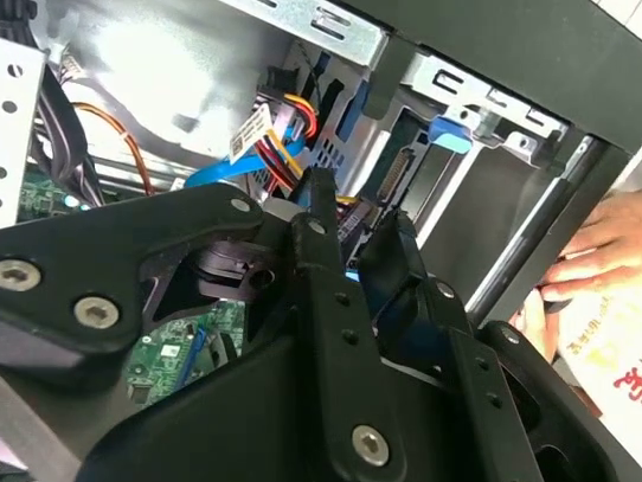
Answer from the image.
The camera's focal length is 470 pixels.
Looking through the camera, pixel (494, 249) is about 23 centimetres away.
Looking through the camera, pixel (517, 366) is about 11 centimetres away.
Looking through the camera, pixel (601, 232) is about 44 centimetres away.
